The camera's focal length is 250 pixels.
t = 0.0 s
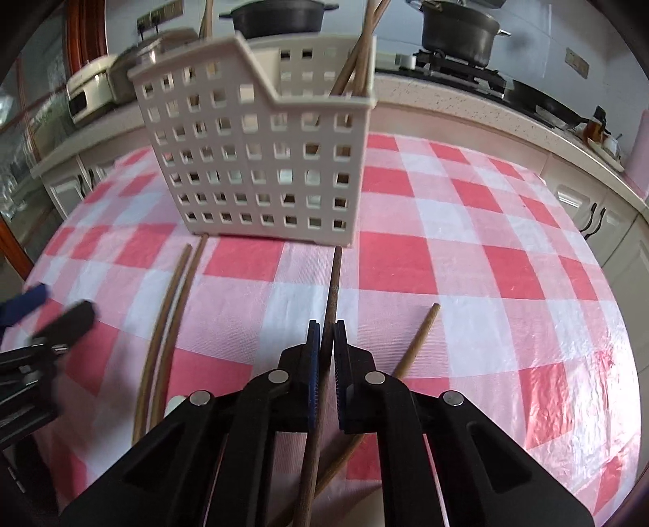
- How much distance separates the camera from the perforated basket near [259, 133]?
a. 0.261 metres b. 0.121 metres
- b. 0.121 metres
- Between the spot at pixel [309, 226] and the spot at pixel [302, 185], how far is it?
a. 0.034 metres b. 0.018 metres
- a. 0.034 metres
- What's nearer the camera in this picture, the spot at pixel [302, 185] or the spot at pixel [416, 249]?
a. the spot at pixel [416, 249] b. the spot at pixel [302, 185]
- b. the spot at pixel [302, 185]
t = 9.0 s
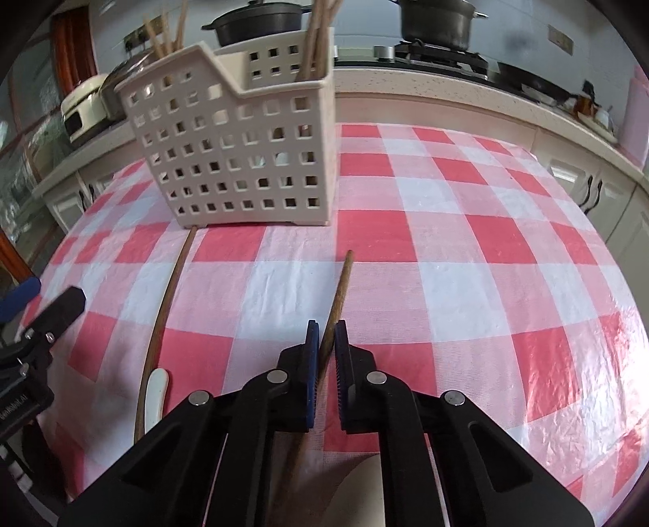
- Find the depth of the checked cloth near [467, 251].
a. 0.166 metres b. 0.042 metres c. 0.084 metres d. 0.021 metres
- a. 0.166 metres
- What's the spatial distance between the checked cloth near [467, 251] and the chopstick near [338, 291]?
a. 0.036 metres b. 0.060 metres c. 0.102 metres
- c. 0.102 metres
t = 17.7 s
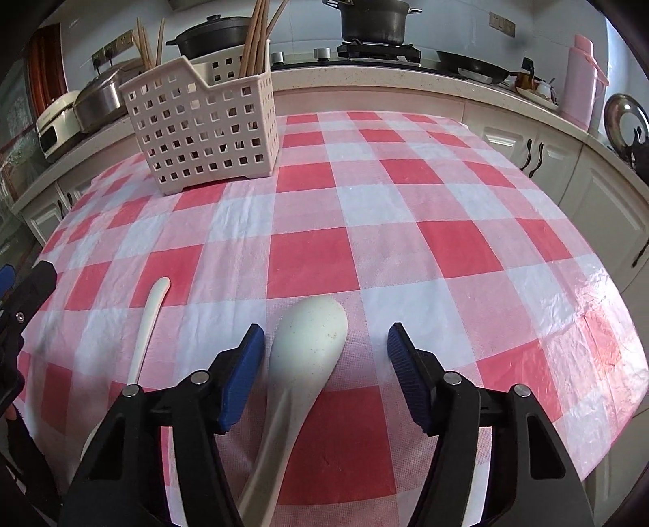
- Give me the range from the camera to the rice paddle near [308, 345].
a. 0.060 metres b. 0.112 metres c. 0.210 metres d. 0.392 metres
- b. 0.112 metres
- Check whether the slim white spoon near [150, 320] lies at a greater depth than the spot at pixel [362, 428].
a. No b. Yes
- b. Yes
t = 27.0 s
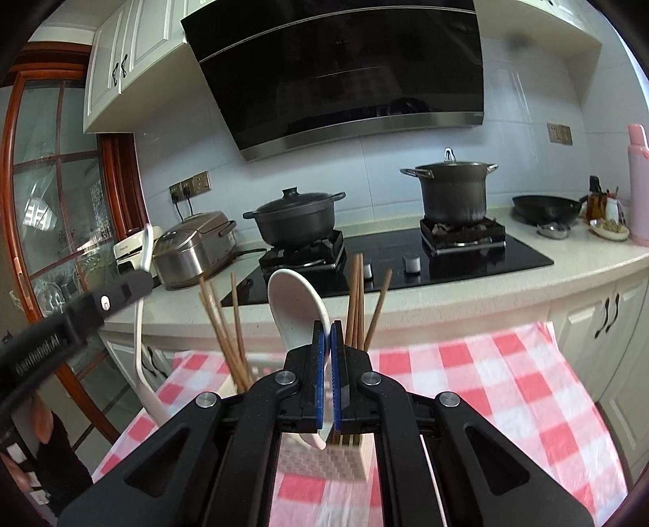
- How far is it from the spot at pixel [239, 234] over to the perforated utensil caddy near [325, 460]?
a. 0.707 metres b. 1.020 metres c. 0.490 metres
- b. 1.020 metres
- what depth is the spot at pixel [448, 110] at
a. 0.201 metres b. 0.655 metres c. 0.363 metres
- b. 0.655 metres
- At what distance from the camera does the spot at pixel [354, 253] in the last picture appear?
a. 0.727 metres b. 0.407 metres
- a. 0.727 metres
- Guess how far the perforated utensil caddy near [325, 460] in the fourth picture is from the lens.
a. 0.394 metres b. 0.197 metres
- b. 0.197 metres
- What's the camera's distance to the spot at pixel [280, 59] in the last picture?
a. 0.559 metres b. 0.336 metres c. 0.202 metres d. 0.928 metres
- a. 0.559 metres
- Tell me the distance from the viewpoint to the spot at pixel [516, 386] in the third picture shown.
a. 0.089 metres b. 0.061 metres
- b. 0.061 metres
